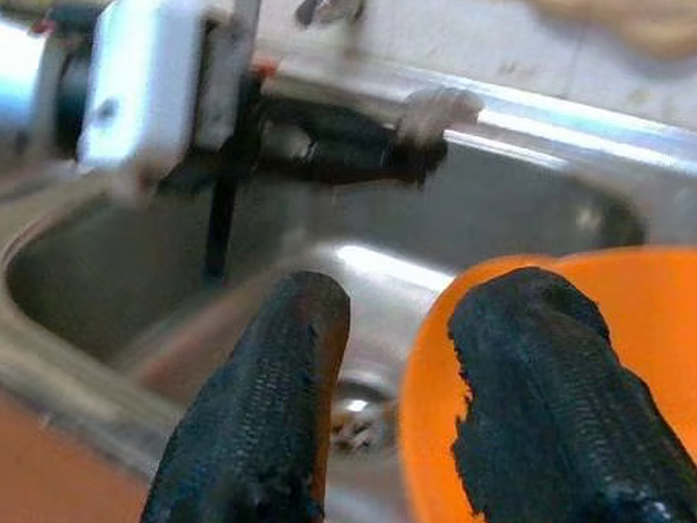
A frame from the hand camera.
Q1. Is the gap between the camera and the spot at (204, 412) smaller than 0.1 m? True or false?
A1. True.

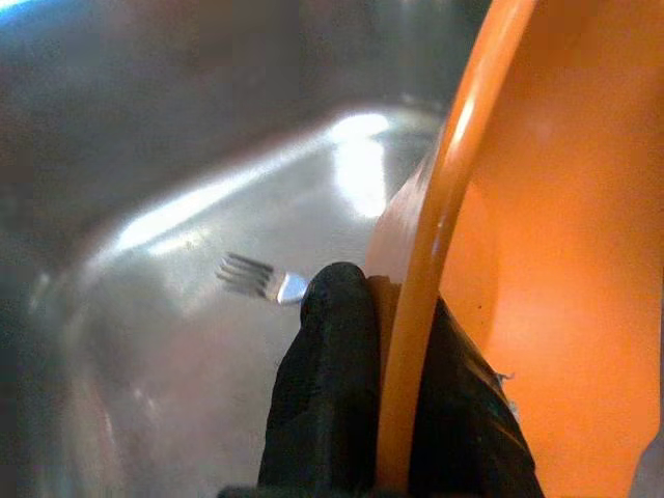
Q2. Is the gap between the camera and the fork @ (254, 278) smaller than 0.59 m? True or false?
A2. True.

